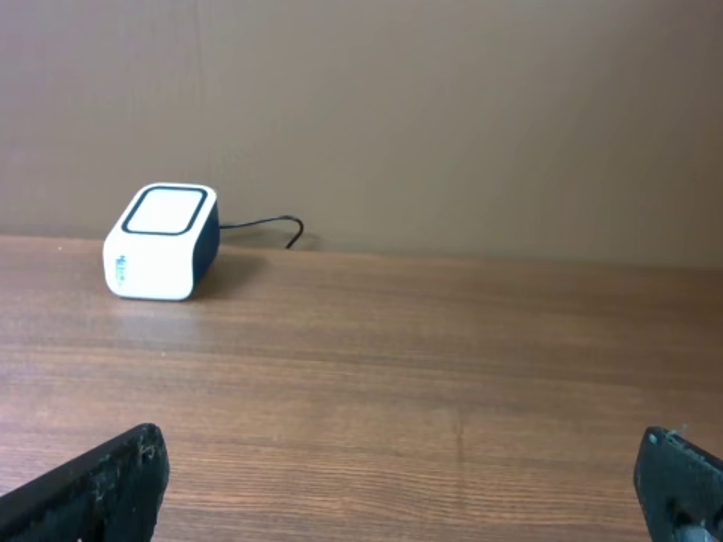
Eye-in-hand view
which is deeper the point at (375, 417) or the point at (253, 490)
Answer: The point at (375, 417).
Distance between the point at (482, 255) and the point at (253, 490) please
No need to be exact.
Answer: 42 cm.
i need the depth for the point at (309, 315)
No need to be exact.
Answer: 49 cm.
